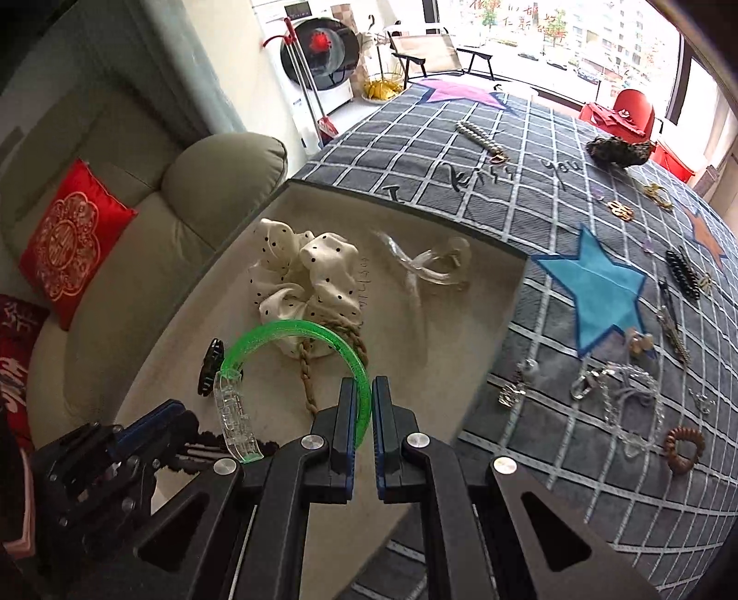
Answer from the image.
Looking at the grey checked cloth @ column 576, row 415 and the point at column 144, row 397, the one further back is the point at column 144, row 397.
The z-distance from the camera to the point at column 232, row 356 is 12.9 centimeters.
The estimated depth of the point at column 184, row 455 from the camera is 13.6 centimeters.
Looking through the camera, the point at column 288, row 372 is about 18.1 centimeters away.
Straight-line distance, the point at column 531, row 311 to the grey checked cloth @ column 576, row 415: 8.0 centimeters.
